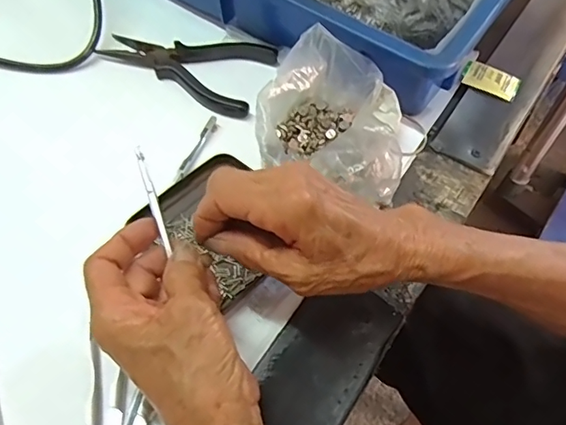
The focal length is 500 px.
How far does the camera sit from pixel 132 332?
0.222 meters

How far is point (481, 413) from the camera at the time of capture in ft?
1.197

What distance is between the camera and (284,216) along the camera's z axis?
0.239 meters

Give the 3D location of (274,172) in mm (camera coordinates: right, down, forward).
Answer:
(-5, -21, 257)

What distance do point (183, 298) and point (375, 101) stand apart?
228 millimetres

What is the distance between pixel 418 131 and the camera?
404mm

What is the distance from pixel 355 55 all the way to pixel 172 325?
9.86 inches

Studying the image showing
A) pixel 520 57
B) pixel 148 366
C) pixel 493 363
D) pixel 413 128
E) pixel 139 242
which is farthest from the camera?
pixel 520 57

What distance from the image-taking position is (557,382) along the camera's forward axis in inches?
14.00

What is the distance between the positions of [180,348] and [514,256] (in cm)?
18.7

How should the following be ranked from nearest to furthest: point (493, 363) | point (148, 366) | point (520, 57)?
1. point (148, 366)
2. point (493, 363)
3. point (520, 57)

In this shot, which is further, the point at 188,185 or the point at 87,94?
the point at 87,94

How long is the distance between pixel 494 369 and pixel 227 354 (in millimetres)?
236

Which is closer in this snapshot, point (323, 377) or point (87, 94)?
point (323, 377)

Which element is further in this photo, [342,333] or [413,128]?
[413,128]

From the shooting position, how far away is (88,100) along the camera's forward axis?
441 millimetres

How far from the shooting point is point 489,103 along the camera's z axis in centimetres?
42.5

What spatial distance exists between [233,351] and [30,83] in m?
0.351

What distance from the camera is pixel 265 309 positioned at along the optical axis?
12.18 inches

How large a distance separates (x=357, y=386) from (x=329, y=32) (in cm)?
24.9

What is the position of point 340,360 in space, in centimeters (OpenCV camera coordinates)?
(3.3, 8.5, 28.6)

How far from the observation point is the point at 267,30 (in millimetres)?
471

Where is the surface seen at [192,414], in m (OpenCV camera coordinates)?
(-0.037, 0.083, 0.205)
